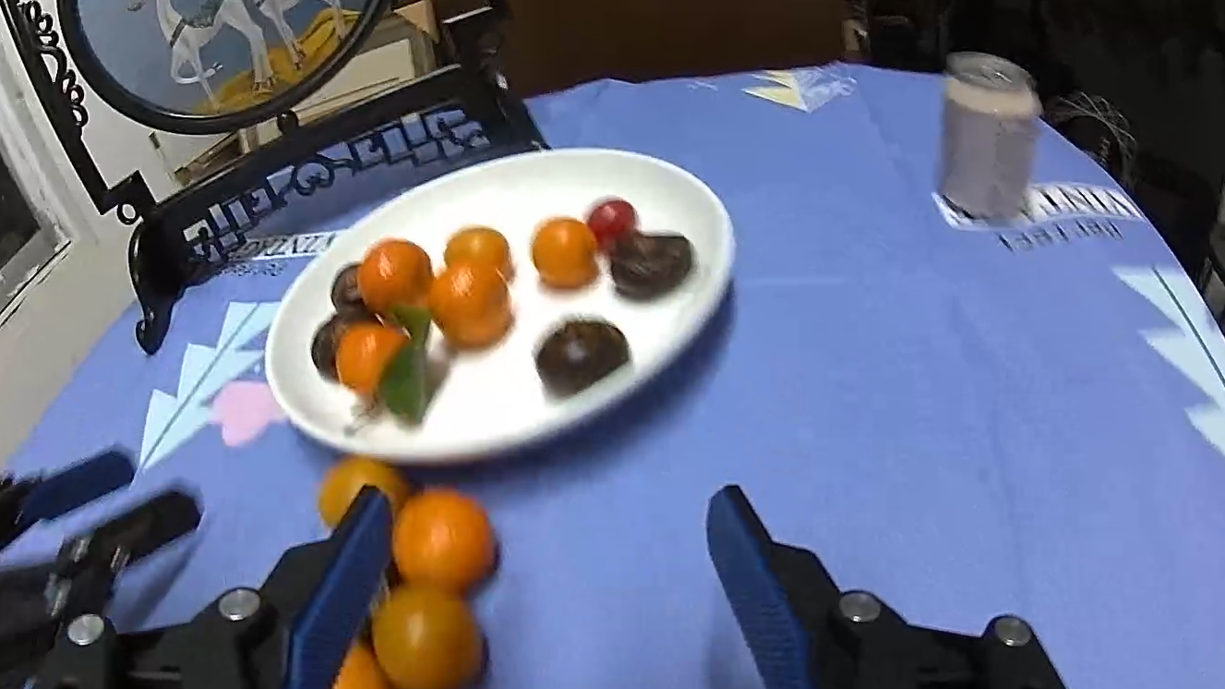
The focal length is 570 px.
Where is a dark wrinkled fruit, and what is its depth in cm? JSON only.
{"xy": [581, 353], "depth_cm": 22.8}
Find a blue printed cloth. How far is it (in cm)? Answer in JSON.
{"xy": [1016, 419], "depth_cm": 17.3}
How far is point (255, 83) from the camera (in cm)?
38.1
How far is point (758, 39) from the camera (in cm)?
90.2
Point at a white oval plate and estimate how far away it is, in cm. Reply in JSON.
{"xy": [493, 406], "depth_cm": 25.4}
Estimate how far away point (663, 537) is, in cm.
19.3
